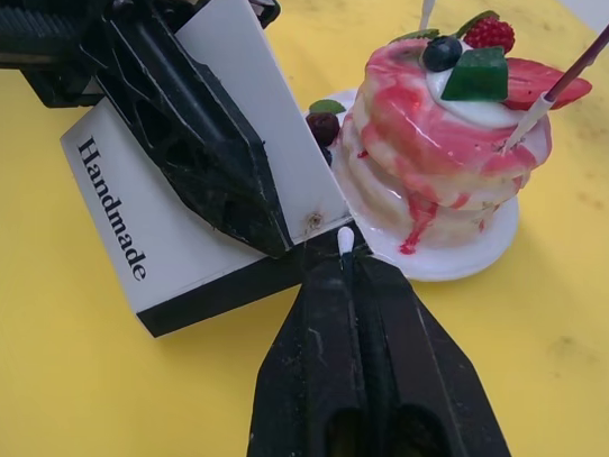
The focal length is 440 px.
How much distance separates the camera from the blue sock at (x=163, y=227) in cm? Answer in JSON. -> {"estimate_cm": null}
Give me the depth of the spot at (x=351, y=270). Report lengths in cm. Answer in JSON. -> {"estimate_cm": 9.3}
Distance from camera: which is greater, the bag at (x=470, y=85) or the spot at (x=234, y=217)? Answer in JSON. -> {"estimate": null}
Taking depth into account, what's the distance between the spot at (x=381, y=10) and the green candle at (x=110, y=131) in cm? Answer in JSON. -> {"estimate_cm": null}
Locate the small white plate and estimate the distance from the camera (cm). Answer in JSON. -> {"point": [480, 245], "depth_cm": 20.6}
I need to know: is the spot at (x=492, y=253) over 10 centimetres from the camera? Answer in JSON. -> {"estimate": true}
